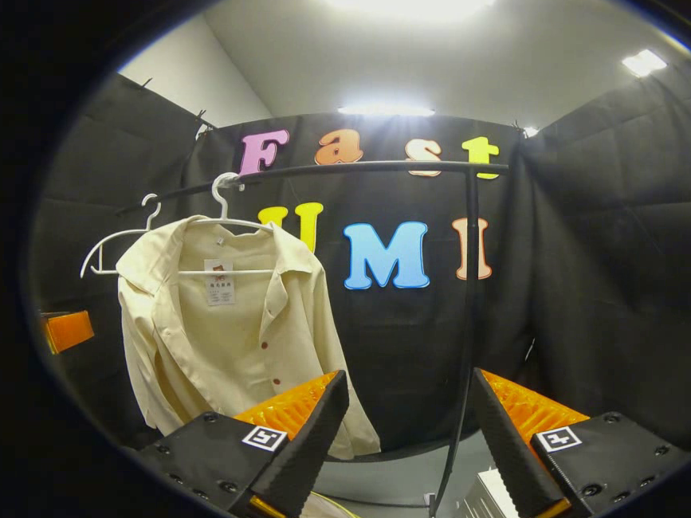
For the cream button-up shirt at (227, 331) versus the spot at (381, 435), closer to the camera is the cream button-up shirt at (227, 331).
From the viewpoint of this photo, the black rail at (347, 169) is 36.9 centimeters away.
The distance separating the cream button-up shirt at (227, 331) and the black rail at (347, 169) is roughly 38.0 centimeters.
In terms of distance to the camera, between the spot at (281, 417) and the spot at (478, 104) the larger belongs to the spot at (478, 104).
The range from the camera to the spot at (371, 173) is 106.2 centimeters.
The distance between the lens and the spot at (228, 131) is 117.3 centimeters.
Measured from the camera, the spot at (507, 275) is 90.9 centimeters away.
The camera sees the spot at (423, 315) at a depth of 96.8 centimeters.
